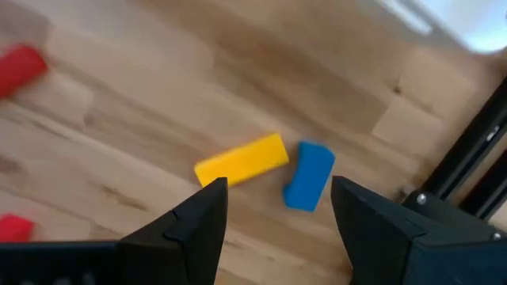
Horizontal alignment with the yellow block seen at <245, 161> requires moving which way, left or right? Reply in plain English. With respect to the fingers, the yellow block seen at <245, 161> is located on the left.
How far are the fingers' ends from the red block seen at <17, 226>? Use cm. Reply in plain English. The red block seen at <17, 226> is located 30.5cm from the end effector's fingertips.
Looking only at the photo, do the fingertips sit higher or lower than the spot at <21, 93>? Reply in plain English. In the photo, the fingertips appear lower than the spot at <21, 93>.
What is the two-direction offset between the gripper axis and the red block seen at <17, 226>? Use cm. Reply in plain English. Aligning the claw with the red block seen at <17, 226> in the end effector's frame takes 25.7cm to the left and 11.5cm down.
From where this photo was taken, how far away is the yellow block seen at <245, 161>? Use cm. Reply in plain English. Relative to the camera, the yellow block seen at <245, 161> sits at a depth of 25.1cm.
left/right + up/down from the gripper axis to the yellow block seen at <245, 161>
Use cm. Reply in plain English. In the gripper's frame, pointing the fingers straight at the yellow block seen at <245, 161> calls for a shift of 2.3cm to the left and 4.9cm down.
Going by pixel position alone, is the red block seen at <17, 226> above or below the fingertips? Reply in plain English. In the photo, the red block seen at <17, 226> is below the fingertips.
